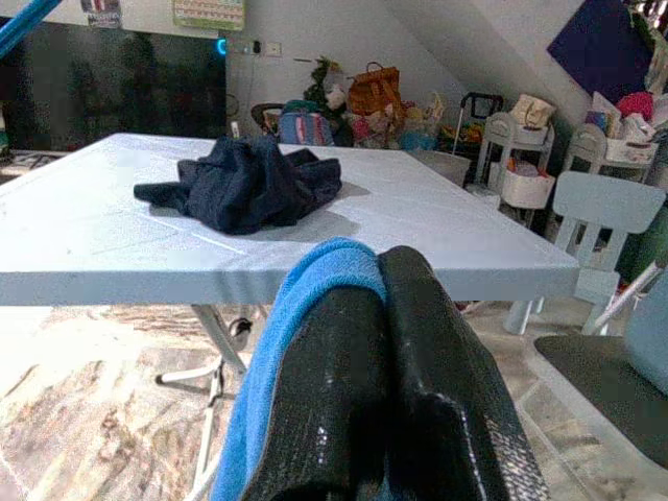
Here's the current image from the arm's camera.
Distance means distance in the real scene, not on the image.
how far between the point at 305,321 and the point at 108,442
=> Just about 122.1 cm.
Work out how far the point at 84,193 is from the camera's viewpoint.
=> 60.1 cm or so.
Quick one: depth of the point at 126,471?
=> Roughly 97.8 cm from the viewpoint.
How far is it from the point at 84,193 over to the point at 379,273?
=> About 64.0 cm apart.
What is the depth value of the point at 108,442?
=> Its depth is about 104.4 cm.
